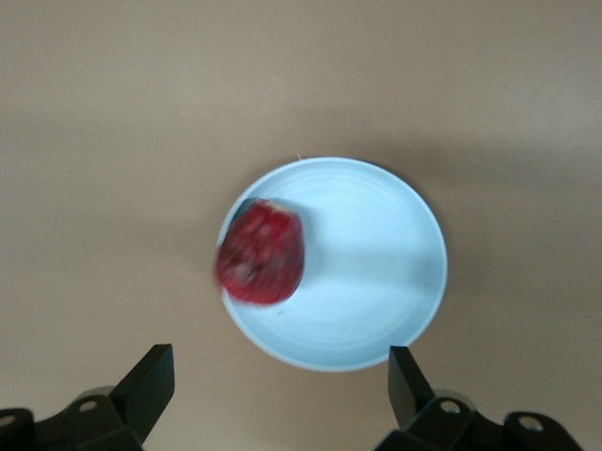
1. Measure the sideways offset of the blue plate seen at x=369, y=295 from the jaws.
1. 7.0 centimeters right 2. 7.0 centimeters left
1
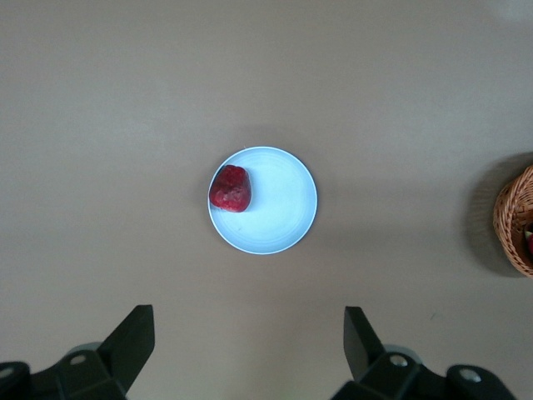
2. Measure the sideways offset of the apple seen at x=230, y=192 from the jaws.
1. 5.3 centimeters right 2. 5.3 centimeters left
2
